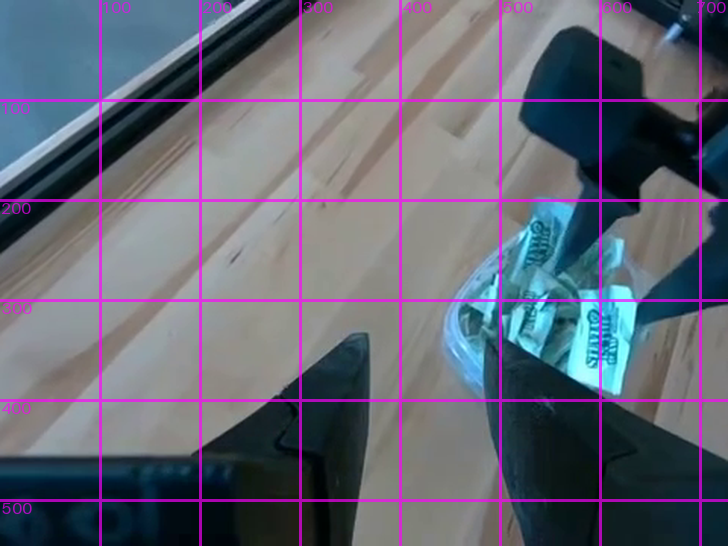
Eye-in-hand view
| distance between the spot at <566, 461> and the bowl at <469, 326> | 22.5 cm |
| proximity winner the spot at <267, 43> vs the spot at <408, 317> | the spot at <408, 317> |
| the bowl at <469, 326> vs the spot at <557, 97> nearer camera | the spot at <557, 97> |
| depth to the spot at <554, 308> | 28.6 cm |
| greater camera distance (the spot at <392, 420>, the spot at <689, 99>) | the spot at <689, 99> |
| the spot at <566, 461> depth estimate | 6.6 cm |
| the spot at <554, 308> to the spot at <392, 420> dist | 11.8 cm |
